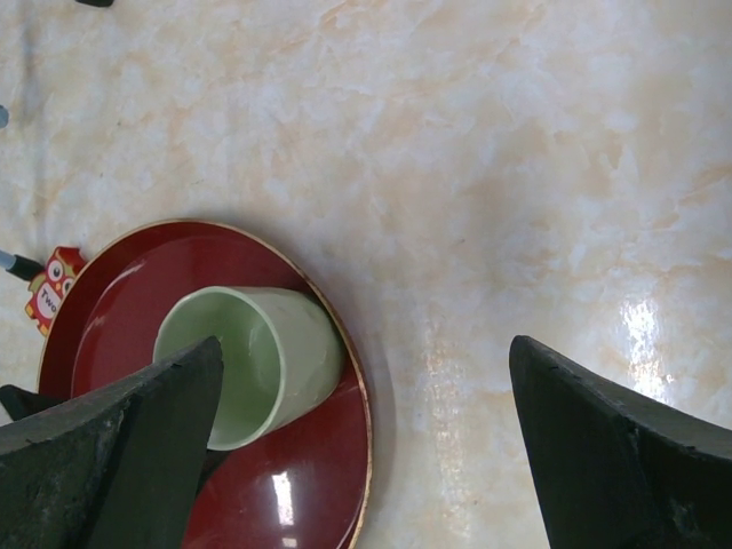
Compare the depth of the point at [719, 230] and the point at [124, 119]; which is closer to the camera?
The point at [719, 230], by the look of it.

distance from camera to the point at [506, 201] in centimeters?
30.2 cm or so.

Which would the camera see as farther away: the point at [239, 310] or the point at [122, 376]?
the point at [122, 376]

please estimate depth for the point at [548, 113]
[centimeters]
The point at [548, 113] sits about 29.4 cm away.

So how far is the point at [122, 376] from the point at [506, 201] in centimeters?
Approximately 33.4 cm.

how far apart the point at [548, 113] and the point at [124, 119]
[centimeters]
The distance is about 34.1 cm.

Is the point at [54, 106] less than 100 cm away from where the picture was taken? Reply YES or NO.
YES.

